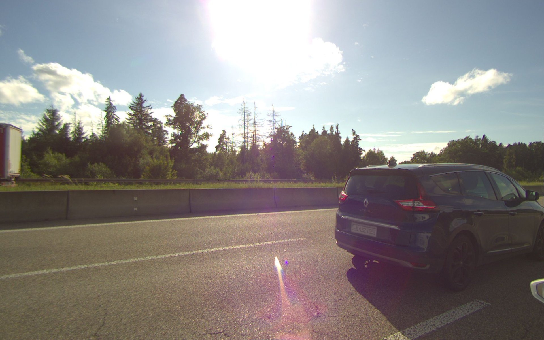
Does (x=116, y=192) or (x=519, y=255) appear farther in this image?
(x=116, y=192)

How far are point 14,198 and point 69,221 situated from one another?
1.70m

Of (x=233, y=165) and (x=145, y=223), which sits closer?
(x=145, y=223)

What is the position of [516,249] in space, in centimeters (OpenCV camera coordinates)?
(492, 151, 567)

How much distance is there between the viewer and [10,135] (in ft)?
52.2

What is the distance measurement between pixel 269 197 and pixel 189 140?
203 ft

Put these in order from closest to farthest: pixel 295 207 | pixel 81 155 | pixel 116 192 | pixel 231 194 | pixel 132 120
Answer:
pixel 295 207 → pixel 116 192 → pixel 231 194 → pixel 81 155 → pixel 132 120

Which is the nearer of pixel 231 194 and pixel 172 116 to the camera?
pixel 231 194

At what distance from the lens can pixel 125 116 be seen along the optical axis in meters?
76.3

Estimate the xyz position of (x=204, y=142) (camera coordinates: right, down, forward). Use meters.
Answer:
(-17.47, -7.15, 69.70)

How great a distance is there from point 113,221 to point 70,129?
2770 inches

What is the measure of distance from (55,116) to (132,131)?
18687 mm

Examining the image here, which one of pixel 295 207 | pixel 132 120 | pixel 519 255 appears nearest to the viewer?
pixel 295 207

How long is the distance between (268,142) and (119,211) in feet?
236

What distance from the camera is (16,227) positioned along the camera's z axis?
21.5 feet

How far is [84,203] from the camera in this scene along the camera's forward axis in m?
8.35

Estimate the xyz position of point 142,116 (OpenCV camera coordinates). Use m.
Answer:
(-37.17, -15.09, 79.04)

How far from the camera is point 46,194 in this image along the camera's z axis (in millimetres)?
7933

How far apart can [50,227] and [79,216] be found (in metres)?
1.19

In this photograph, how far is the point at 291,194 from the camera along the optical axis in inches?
473

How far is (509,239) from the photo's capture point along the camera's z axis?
437 cm

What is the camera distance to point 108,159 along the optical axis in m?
55.7

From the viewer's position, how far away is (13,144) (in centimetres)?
1598
